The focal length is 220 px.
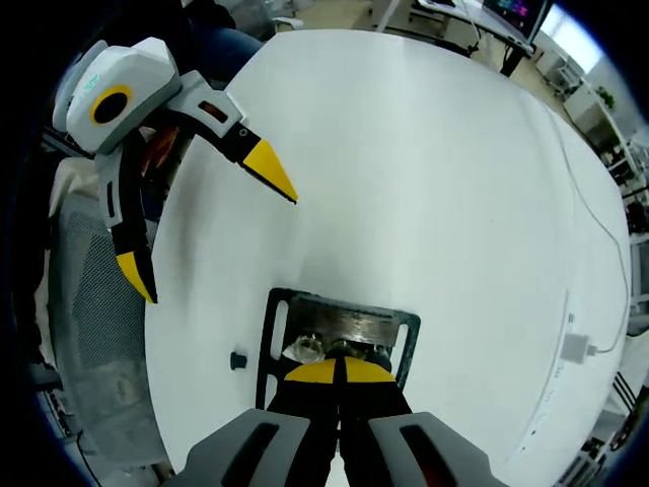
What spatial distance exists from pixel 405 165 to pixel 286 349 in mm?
198

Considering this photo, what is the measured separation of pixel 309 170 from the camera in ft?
0.657

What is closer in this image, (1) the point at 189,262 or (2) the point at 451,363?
(2) the point at 451,363

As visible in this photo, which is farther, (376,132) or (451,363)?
(376,132)

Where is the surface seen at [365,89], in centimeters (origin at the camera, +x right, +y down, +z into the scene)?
(3.8, -21.6, 21.5)

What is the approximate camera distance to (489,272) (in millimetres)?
180

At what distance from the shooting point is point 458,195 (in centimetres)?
19.1

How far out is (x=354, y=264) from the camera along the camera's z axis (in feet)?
0.611

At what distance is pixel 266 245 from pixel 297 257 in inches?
1.29

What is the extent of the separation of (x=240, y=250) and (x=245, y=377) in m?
0.127

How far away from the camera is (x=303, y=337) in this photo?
13.4cm

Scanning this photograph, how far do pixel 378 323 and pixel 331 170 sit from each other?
0.146 m

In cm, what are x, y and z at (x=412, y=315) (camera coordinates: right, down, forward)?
(6.5, 5.0, 17.1)

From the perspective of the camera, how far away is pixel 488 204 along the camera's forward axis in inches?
7.44

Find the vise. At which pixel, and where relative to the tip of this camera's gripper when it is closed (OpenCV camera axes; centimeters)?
[339,326], offset (-0.2, -1.5, 1.3)

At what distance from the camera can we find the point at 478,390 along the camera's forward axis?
162mm

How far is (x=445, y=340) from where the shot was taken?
17.3 cm
